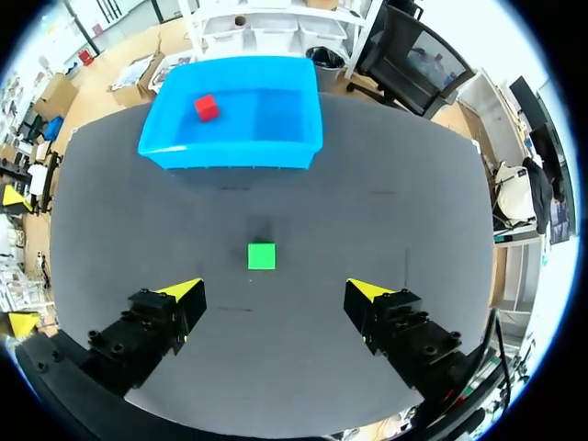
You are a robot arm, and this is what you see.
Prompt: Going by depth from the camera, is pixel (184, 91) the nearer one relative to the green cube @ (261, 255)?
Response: No

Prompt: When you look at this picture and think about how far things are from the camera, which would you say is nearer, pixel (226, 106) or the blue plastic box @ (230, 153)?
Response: It looks like the blue plastic box @ (230, 153) is nearer.

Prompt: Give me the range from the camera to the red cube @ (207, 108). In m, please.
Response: 0.239 m or so.

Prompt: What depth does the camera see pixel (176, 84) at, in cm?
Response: About 23.0 cm from the camera.

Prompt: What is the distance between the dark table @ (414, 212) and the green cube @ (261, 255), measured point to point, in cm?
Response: About 24.5 cm, straight-line.

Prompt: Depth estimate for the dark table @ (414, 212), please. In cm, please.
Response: 26.0 cm or so.

